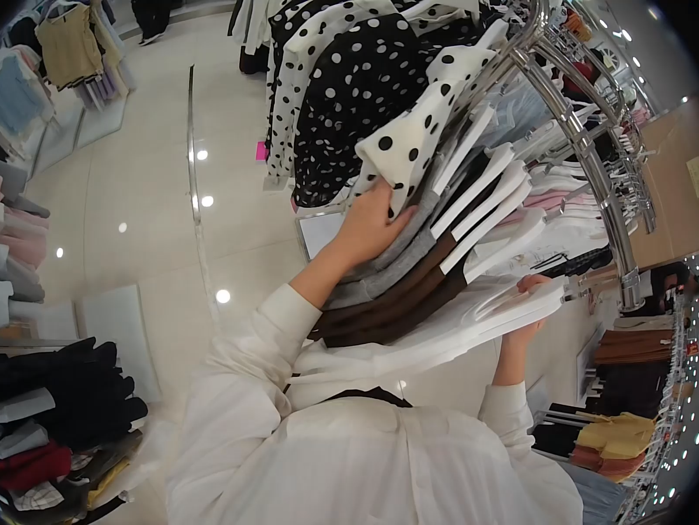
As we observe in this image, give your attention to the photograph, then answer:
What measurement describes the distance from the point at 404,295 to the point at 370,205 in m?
0.106

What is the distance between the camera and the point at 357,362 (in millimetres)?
230

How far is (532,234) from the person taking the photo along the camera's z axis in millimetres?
241

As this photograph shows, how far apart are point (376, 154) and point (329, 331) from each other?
0.828 feet

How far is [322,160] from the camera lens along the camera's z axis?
1.698ft

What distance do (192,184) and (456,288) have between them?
5.056ft

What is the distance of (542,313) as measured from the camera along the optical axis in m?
0.225

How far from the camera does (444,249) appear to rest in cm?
28.1

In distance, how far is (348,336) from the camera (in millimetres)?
348

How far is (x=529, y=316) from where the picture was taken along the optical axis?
0.741 feet

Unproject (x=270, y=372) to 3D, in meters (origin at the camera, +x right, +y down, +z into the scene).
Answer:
(-0.100, 0.141, 0.314)

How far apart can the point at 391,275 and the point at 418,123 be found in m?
0.160

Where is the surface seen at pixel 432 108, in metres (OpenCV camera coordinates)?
(0.085, -0.155, 0.229)

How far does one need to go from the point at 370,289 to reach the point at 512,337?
0.701ft

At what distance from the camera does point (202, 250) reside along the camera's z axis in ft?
4.142

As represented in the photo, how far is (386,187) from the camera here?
0.956 feet

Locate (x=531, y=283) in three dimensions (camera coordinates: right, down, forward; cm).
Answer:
(25.2, 2.5, 30.7)
